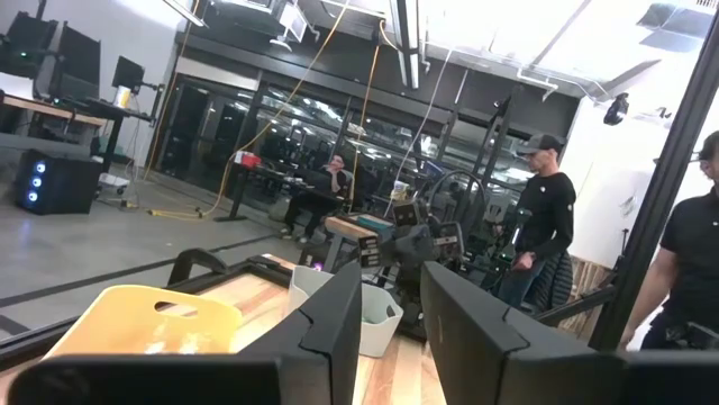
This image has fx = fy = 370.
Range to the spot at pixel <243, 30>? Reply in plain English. Relative to the camera, the spot at pixel <243, 30> sits at a depth of 4.68 metres.
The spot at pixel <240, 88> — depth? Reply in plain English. From where the picture was taken, the spot at pixel <240, 88> is about 4.70 metres away.
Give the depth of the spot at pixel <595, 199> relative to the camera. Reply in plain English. The image puts the spot at pixel <595, 199> at a depth of 3.61 metres.
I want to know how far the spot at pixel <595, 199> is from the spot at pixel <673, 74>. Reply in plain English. distance from the spot at pixel <595, 199> to the spot at pixel <673, 74> is roughly 1.25 metres
